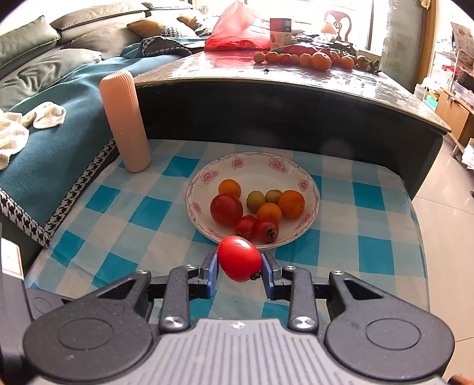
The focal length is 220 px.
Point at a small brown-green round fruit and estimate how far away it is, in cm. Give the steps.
Pixel: (255, 198)
Endpoints: (247, 208), (262, 193)
Apparent size = sqrt((262 - 247)^2 + (208 - 193)^2) = 21 px
Physical size ≈ 2.9 cm
Distance = focal length * physical size / apparent size = 220 * 2.9 / 21 = 30.4 cm
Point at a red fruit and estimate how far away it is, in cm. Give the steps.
Pixel: (239, 258)
Endpoints: (224, 239), (252, 275)
Apparent size = sqrt((252 - 224)^2 + (275 - 239)^2) = 46 px
Physical size ≈ 2.9 cm
Distance = focal length * physical size / apparent size = 220 * 2.9 / 46 = 13.9 cm
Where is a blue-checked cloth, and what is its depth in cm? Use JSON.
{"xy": [129, 222], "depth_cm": 31.4}
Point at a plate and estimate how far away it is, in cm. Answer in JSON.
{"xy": [262, 171], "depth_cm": 35.8}
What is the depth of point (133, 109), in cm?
30.9
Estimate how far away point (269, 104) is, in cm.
34.2
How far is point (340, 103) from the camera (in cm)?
30.1
